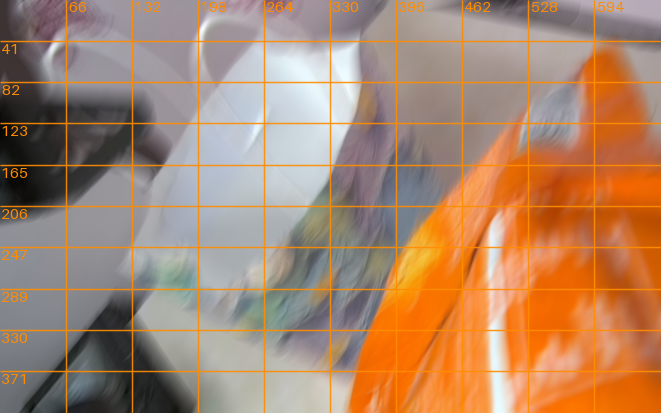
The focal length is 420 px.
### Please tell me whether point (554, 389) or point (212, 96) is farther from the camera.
point (212, 96)

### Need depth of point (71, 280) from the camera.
roughly 739 mm

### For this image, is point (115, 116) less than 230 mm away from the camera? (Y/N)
N

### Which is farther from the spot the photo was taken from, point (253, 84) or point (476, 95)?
point (476, 95)

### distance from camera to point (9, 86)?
roughly 617 mm

